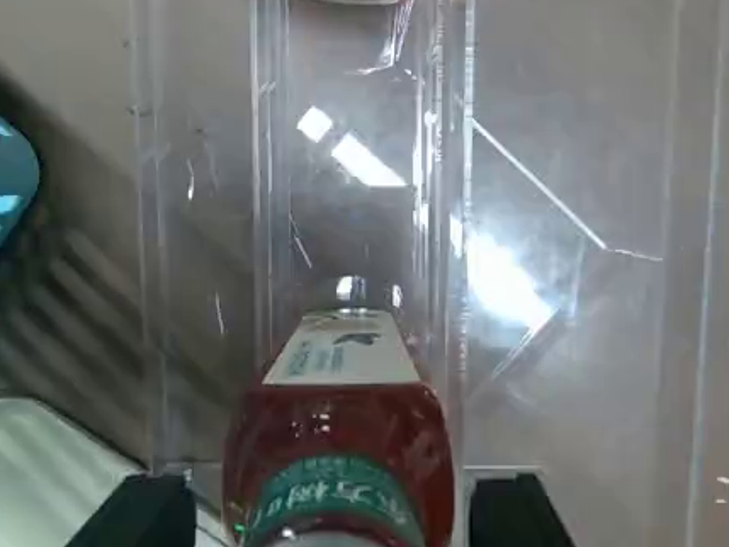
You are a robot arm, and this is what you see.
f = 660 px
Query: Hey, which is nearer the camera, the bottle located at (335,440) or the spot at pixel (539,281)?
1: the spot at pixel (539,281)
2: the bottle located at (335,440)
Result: 2
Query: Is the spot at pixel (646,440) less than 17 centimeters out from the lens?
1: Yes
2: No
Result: 2
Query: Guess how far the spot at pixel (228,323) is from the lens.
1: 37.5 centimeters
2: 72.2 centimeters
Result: 1
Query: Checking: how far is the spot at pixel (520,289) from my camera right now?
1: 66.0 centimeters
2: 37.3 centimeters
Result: 2
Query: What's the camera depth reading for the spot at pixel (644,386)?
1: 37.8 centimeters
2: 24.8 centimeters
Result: 1
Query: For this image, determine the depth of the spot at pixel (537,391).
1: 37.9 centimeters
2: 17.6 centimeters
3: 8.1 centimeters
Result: 1
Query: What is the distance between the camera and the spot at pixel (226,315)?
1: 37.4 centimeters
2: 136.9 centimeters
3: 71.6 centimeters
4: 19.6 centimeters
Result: 1
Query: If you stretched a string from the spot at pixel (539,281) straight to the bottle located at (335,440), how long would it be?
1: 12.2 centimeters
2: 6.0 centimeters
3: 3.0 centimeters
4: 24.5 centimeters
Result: 4
